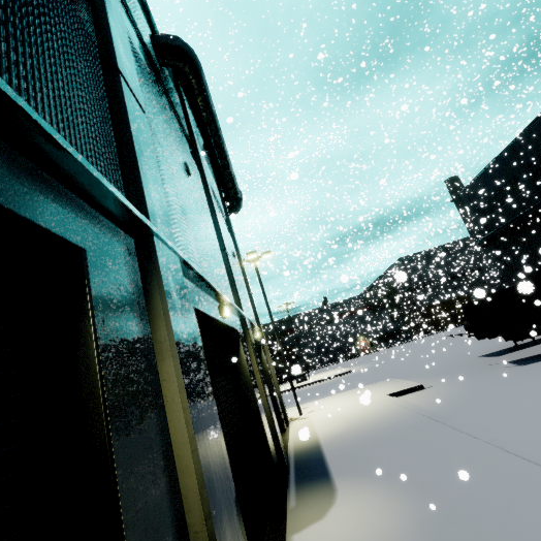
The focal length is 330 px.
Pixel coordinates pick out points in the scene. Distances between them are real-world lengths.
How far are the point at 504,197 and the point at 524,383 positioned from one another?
84.2 feet

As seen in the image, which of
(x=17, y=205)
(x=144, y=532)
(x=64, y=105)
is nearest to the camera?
(x=17, y=205)

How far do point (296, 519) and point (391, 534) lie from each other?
221 cm

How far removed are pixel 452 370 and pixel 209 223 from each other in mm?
18390

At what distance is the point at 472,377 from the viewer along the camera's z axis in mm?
17602

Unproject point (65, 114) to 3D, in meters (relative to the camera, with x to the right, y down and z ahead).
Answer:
(-1.85, -1.41, 2.80)

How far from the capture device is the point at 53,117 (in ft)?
8.43

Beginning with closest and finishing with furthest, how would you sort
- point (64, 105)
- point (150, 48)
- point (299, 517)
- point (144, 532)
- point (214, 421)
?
1. point (144, 532)
2. point (64, 105)
3. point (214, 421)
4. point (299, 517)
5. point (150, 48)

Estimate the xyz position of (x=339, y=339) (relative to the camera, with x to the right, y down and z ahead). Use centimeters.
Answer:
(1324, 1336, 6667)

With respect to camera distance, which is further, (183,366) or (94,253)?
(183,366)

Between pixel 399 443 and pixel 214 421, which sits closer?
pixel 214 421

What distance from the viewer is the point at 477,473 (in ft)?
23.3

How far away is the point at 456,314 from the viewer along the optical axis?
67098mm

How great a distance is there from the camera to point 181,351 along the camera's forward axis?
3428 millimetres

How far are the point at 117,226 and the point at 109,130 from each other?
147 cm

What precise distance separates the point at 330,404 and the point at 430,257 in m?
58.8

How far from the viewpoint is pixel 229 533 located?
329 cm

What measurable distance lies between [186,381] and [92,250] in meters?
1.58

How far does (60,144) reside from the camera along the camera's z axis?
6.72ft

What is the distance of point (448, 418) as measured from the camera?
36.2 feet

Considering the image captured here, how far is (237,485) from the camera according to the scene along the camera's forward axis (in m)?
6.21

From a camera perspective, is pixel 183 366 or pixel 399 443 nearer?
pixel 183 366

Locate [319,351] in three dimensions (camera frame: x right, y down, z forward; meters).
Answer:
(9.38, 15.82, 66.59)
